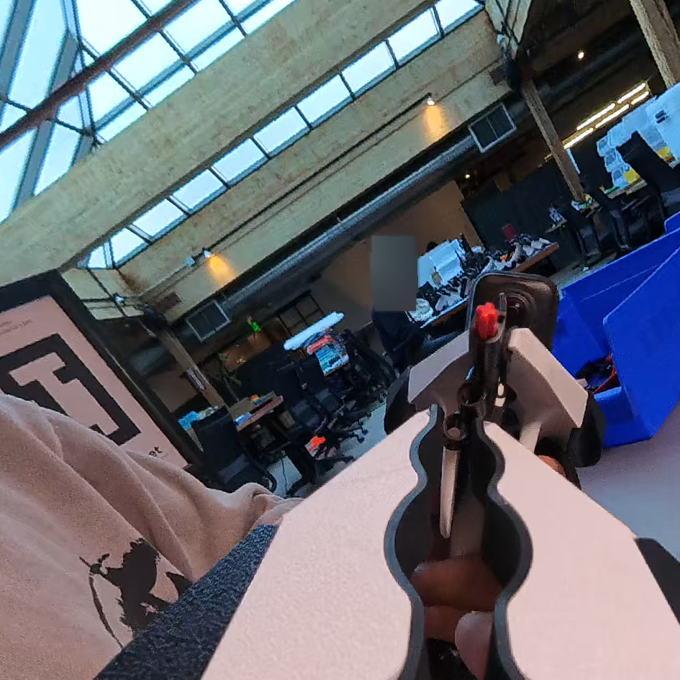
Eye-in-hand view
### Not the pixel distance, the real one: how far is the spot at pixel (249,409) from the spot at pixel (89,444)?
They're about 188.5 inches apart.

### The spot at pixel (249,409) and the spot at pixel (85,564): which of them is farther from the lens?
I'd go with the spot at pixel (249,409).

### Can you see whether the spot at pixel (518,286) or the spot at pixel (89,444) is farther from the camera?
The spot at pixel (89,444) is further away.

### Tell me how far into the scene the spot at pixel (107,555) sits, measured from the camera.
Estimated at 12.9 inches.

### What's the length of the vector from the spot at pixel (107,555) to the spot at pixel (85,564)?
Straight line: 0.7 inches.

